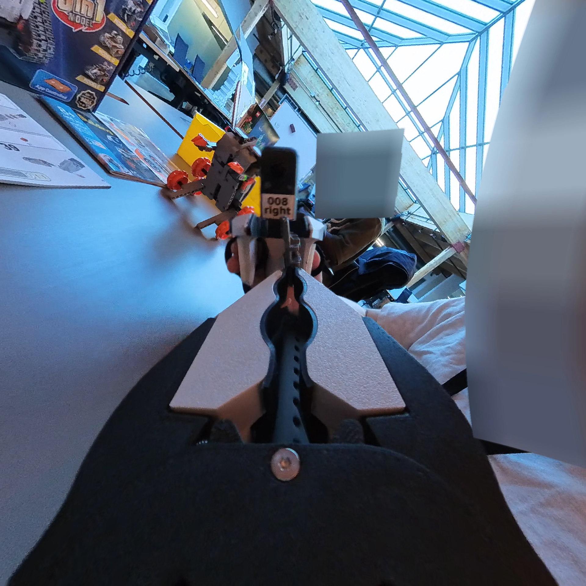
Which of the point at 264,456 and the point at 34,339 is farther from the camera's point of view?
the point at 34,339

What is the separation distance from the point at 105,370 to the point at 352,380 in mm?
160

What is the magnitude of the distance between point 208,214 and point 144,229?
204 mm

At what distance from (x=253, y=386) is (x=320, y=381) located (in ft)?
0.063

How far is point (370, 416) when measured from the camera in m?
0.063

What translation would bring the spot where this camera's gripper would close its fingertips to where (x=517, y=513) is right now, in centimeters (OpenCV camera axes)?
(17.1, 18.1, 3.4)

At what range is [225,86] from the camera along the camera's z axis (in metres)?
4.825

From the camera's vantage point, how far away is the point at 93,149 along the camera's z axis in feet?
1.014

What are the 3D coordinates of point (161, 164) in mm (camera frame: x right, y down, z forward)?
(-243, -238, 456)

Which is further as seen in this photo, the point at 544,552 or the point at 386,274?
the point at 386,274

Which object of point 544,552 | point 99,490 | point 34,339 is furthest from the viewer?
point 544,552

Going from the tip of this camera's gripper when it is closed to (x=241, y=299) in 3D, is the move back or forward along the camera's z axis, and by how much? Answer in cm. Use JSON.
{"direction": "back", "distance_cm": 4.7}

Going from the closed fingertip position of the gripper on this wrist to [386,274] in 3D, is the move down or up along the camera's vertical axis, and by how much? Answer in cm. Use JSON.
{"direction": "up", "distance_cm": 8.0}

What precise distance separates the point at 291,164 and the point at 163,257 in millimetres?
179

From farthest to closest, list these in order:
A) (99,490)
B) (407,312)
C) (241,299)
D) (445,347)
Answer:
(407,312) > (445,347) > (241,299) > (99,490)

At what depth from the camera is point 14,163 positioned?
8.14 inches

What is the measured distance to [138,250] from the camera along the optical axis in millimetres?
253

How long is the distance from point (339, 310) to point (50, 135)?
1.243ft

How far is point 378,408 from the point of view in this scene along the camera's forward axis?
6.4 centimetres

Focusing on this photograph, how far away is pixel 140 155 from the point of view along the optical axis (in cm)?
41.5

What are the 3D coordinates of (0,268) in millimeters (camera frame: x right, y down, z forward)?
(-178, -15, 149)

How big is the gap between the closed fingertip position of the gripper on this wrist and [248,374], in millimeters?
89

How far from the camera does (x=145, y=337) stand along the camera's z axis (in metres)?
0.191

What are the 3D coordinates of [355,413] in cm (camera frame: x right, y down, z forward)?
(1.6, 3.1, 6.4)

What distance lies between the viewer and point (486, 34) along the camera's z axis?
15.609ft

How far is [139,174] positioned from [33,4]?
16.6cm

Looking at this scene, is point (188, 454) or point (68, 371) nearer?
point (188, 454)
